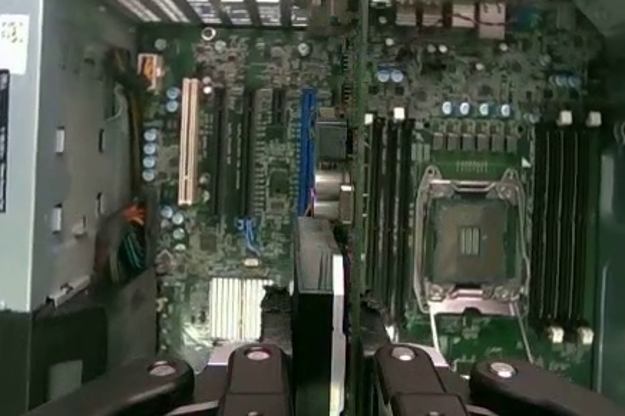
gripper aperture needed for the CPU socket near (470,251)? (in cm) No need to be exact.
8
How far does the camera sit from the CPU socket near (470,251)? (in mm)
392
